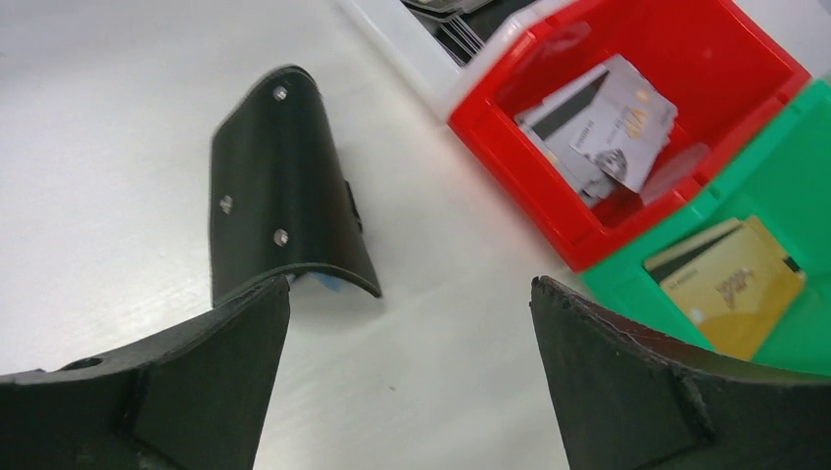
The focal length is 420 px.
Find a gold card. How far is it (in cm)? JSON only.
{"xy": [734, 289], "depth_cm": 26.6}
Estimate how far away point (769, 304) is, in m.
0.269
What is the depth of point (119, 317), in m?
0.217
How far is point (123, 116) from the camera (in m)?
0.250
